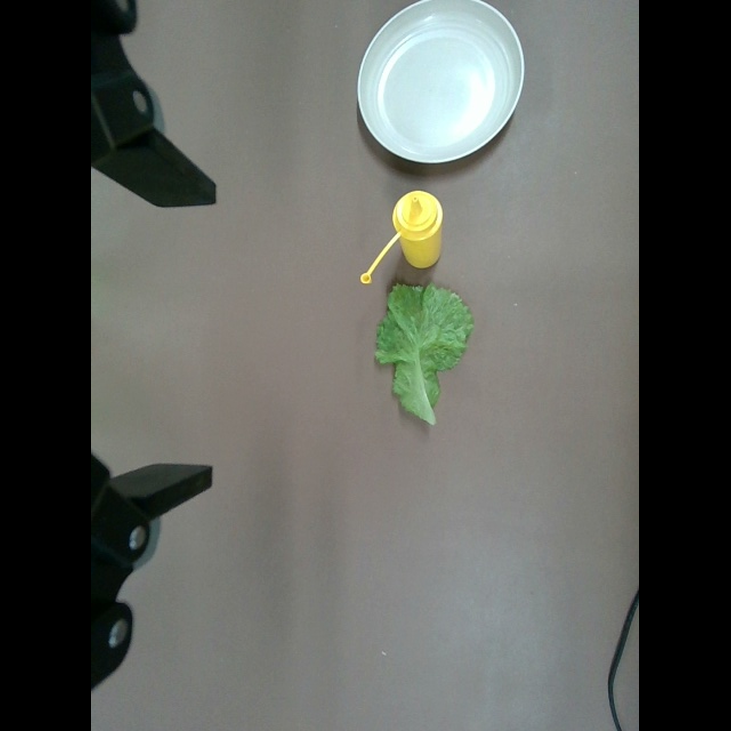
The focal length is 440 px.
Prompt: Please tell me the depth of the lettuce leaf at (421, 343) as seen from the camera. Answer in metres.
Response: The estimated depth of the lettuce leaf at (421, 343) from the camera is 0.54 meters.

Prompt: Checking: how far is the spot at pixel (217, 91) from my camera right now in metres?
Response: The distance from the camera to the spot at pixel (217, 91) comes out to 0.61 meters.

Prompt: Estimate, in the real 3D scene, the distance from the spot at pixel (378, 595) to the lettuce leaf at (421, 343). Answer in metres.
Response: As the crow flies, the spot at pixel (378, 595) to the lettuce leaf at (421, 343) is 0.33 meters.

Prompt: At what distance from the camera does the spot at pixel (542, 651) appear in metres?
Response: The spot at pixel (542, 651) is at a depth of 0.54 meters.

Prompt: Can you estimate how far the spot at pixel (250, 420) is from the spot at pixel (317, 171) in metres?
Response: The segment joining the spot at pixel (317, 171) and the spot at pixel (250, 420) has a length of 0.35 meters.

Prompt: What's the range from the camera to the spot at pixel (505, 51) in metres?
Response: Looking through the camera, the spot at pixel (505, 51) is about 0.52 meters away.

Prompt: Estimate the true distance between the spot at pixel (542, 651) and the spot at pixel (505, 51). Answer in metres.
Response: In the real scene, the spot at pixel (542, 651) and the spot at pixel (505, 51) are separated by 0.73 meters, point to point.

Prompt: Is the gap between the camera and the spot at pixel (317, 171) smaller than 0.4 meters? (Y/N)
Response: N.

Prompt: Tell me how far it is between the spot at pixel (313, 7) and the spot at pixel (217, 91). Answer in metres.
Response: The distance from the spot at pixel (313, 7) to the spot at pixel (217, 91) is 0.17 meters.

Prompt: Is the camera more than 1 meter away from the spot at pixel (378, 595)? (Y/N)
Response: N.

